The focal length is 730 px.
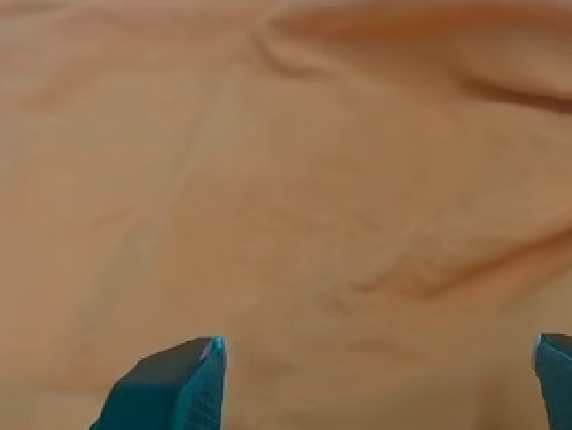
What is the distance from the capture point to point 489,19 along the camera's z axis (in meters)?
0.202

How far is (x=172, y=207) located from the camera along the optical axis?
0.194m

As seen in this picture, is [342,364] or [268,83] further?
[268,83]

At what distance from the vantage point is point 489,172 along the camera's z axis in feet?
0.603

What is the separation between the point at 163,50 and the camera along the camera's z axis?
248 mm

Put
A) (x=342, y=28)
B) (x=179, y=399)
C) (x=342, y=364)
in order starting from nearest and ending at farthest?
(x=179, y=399), (x=342, y=364), (x=342, y=28)

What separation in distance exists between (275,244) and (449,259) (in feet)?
0.142

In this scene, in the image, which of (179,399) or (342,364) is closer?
(179,399)

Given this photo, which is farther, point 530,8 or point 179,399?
point 530,8

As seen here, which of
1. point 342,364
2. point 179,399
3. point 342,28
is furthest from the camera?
point 342,28

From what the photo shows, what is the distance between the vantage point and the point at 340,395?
0.482 feet

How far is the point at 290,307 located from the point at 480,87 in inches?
3.40

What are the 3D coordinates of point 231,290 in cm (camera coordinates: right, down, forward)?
(-1.3, 1.8, 17.4)

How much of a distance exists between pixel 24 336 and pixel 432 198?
0.348 ft

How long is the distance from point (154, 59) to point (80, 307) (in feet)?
0.321

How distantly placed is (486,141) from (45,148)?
13.0 cm

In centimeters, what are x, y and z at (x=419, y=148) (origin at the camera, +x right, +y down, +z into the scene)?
(3.6, -1.7, 19.7)

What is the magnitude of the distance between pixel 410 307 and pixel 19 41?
0.173 m

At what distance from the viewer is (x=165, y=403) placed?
0.248 feet

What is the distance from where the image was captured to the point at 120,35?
25.7cm

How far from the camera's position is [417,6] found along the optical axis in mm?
207

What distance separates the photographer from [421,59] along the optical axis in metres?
0.212

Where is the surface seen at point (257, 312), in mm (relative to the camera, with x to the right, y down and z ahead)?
(-6, 23, 168)
